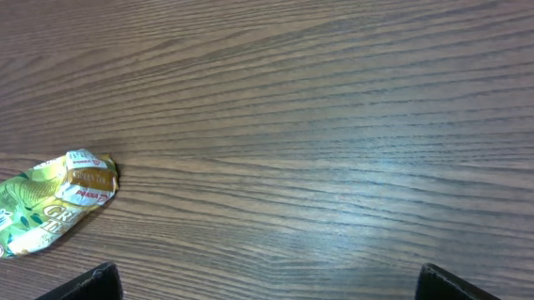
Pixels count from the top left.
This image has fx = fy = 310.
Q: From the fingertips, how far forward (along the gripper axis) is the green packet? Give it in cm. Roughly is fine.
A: 14 centimetres
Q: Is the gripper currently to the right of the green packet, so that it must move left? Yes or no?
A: yes
